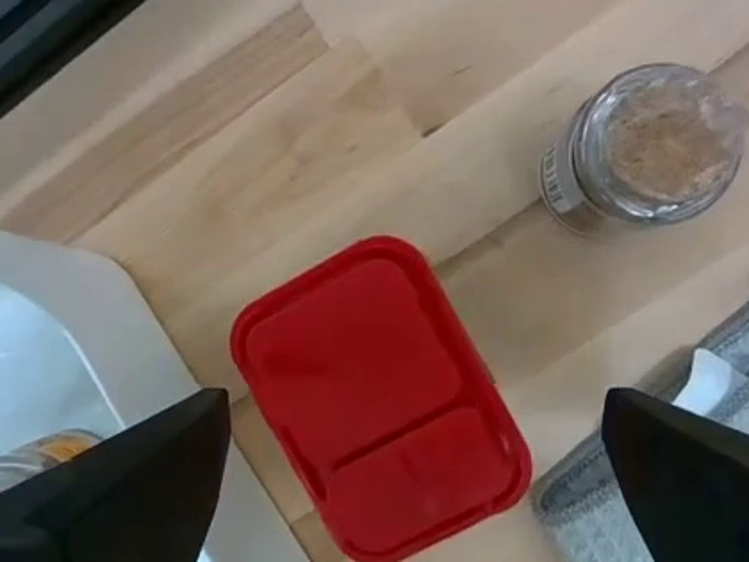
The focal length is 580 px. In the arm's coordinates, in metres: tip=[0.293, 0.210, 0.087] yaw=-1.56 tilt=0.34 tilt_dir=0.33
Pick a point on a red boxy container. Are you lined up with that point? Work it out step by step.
Red boxy container: at (387, 418)
Where the gripper would land: (422, 399)
Gap right in the picture ≈ -0.007 m
Gap up in the picture ≈ -0.004 m
Picture right, in the arm's axes = (cos(yaw), sin(yaw)) = (cos(-1.56), sin(-1.56)) = (0.011, -1.000)
Picture up, in the arm's axes = (-sin(yaw), cos(yaw)) = (1.000, 0.011)
Move = gap right × picture right + gap up × picture up = -0.007 × (0.011, -1.000) + (-0.004) × (1.000, 0.011) = (-0.004, 0.007) m
New position = tip + move = (0.293, 0.210) + (-0.004, 0.007) = (0.289, 0.217) m
Length of the move = √((-0.004)² + 0.007²) = 0.008 m
Lined up (within 0.02 m)? 0.008 < 0.02, so yes
